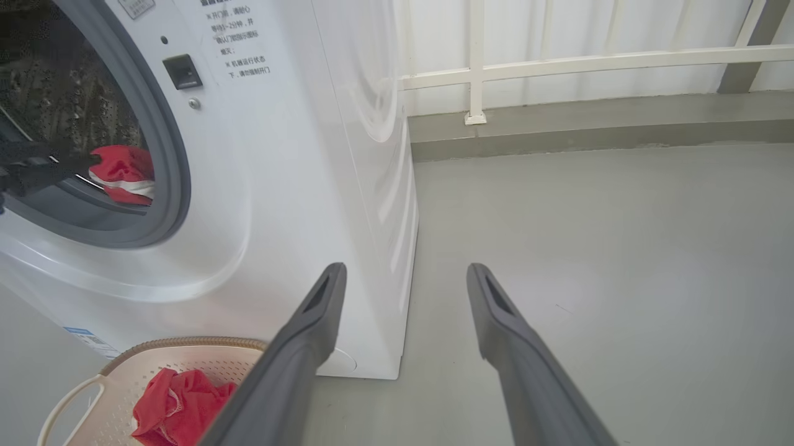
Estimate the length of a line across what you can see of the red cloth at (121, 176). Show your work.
Actual size ≈ 7.7 cm
Edge pixels: (119, 201), (125, 145)
Apparent size = √((125 − 119)² + (201 − 145)²) = 56 px
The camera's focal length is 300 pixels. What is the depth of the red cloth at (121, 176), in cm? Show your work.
Distance from the camera = focal length × actual size ÷ apparent size = 300 × 7.7 ÷ 56 = 41.2 cm
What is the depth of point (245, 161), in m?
0.247
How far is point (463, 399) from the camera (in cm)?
47.9
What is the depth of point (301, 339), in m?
0.076
